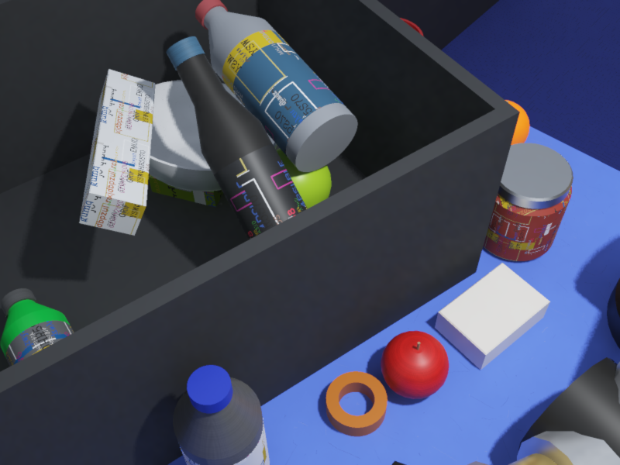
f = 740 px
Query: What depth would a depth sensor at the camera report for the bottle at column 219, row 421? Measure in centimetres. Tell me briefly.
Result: Roughly 51.4 centimetres.
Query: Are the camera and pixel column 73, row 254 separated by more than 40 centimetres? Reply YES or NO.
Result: YES
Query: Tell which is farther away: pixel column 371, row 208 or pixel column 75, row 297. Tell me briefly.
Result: That's pixel column 75, row 297.
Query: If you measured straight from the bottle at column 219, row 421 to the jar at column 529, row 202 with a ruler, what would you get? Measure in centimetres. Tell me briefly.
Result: I get 36.2 centimetres.
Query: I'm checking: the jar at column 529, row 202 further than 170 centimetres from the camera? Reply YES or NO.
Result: NO
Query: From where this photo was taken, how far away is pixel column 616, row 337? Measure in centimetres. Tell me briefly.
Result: Looks like 70.0 centimetres.
